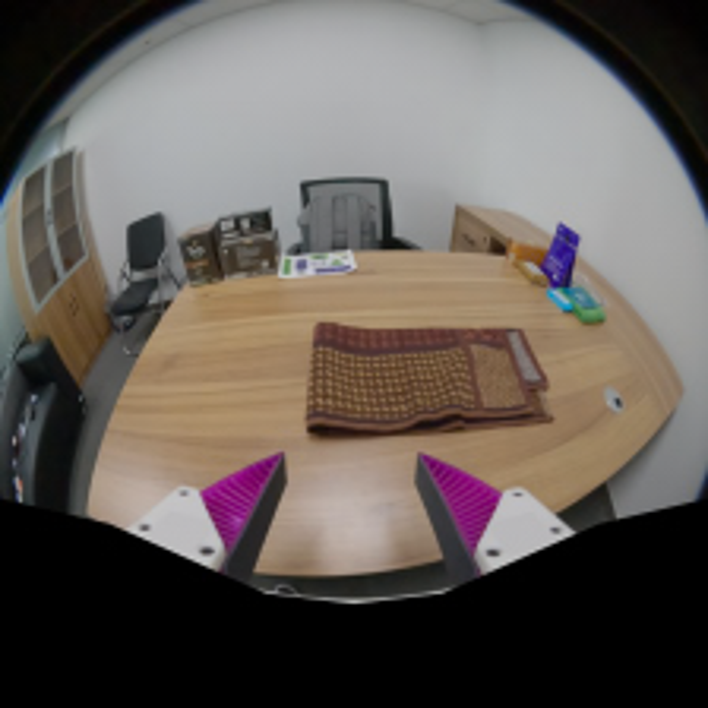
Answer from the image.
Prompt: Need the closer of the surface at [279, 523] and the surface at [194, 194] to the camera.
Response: Comparing the surface at [279, 523] with the surface at [194, 194], the nearer to the camera is the surface at [279, 523].

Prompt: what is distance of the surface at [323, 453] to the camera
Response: The camera's distance to the surface at [323, 453] comes out to 31.6 cm.

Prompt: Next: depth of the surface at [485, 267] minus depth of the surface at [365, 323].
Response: Relative to the camera, the surface at [485, 267] is deeper than the surface at [365, 323] by 20.3 cm.

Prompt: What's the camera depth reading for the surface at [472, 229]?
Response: From where the picture was taken, the surface at [472, 229] is about 122.6 cm away.

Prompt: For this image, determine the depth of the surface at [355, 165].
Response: The image puts the surface at [355, 165] at a depth of 143.6 cm.

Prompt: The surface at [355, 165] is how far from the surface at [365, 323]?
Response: The distance separating the surface at [365, 323] and the surface at [355, 165] is roughly 145.4 cm.

